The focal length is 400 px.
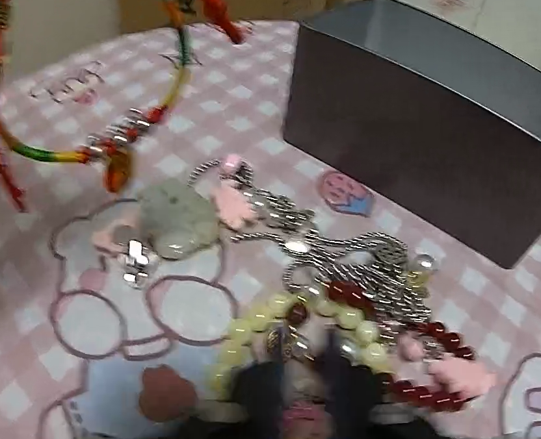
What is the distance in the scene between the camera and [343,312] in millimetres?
145

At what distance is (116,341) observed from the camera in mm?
131

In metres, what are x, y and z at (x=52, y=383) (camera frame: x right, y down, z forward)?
(-0.077, 0.056, 0.117)

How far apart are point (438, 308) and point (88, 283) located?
141 millimetres

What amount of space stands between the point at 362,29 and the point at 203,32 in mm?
134

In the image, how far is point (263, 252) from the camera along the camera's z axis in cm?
16.3

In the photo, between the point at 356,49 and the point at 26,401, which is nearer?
the point at 26,401

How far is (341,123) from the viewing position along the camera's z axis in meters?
0.182

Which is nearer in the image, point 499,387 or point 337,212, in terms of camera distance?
point 499,387

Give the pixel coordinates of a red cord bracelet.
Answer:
[70,100]

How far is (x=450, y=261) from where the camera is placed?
0.553ft

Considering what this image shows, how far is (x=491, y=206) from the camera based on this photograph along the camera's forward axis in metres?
0.155

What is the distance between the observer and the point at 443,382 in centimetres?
12.8

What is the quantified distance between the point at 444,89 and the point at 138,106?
0.166 m

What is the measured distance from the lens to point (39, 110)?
215 millimetres

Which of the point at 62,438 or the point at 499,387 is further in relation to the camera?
the point at 499,387

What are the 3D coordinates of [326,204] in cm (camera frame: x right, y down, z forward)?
(2.5, -0.7, 18.3)

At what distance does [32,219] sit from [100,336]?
2.79 inches
